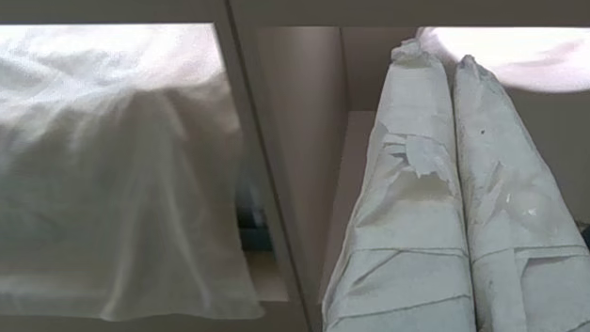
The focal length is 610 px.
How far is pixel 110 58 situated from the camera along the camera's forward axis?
30.31 inches

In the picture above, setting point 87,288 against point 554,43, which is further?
point 87,288

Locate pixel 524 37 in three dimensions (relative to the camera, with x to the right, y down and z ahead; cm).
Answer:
(24.9, -14.0, 62.9)

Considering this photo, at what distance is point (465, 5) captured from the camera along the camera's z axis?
41.2cm

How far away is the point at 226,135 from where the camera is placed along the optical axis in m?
0.719

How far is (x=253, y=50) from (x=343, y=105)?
43.6cm

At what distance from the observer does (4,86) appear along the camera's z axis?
80.3 centimetres

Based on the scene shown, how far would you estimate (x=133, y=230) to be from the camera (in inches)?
30.11

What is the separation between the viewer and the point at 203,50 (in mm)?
748

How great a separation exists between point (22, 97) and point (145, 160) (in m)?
0.184

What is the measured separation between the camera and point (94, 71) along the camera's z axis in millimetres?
769

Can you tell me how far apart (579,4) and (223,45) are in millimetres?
268

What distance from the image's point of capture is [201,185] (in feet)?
2.420

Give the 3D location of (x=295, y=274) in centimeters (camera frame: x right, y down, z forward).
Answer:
(0.4, 11.9, 70.4)

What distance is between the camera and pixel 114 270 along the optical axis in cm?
79.0

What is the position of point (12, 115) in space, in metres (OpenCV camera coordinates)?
(-0.326, -0.062, 0.780)

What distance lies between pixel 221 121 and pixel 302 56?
13.5 centimetres

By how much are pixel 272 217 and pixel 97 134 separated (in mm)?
241

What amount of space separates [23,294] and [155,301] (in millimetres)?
167

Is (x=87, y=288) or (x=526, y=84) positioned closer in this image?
(x=526, y=84)
